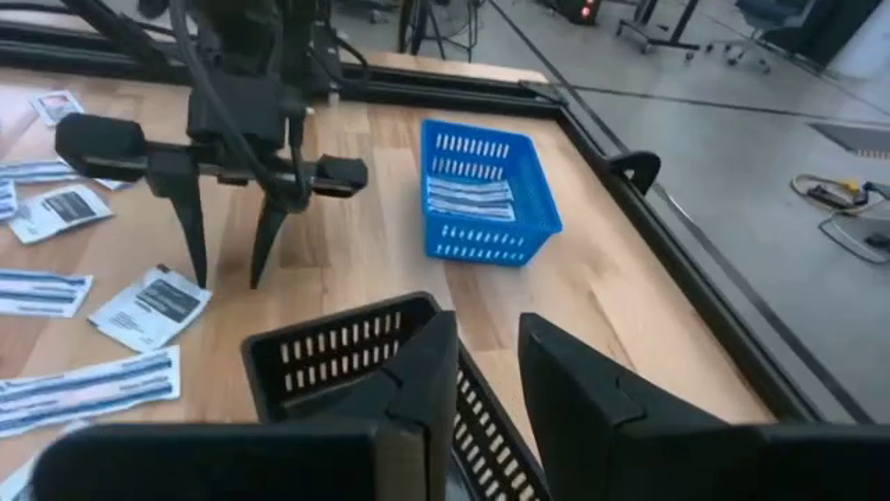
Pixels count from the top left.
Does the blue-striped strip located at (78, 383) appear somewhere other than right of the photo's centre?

yes

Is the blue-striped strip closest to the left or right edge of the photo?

left

